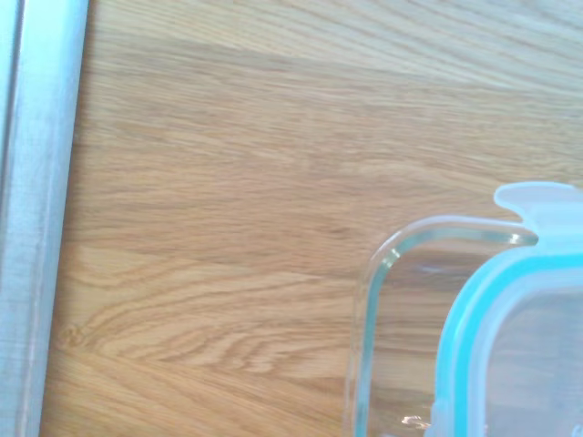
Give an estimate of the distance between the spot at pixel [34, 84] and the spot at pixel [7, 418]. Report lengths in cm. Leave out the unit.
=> 14.9
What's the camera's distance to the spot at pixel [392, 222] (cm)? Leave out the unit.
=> 26.1
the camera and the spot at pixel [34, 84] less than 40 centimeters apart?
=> Yes.
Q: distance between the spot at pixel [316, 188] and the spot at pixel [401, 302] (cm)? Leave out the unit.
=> 6.8
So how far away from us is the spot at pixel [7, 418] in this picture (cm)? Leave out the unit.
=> 24.5
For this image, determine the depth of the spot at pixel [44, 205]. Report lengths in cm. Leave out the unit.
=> 24.5
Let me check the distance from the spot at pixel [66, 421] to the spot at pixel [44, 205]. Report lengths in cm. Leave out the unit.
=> 10.3
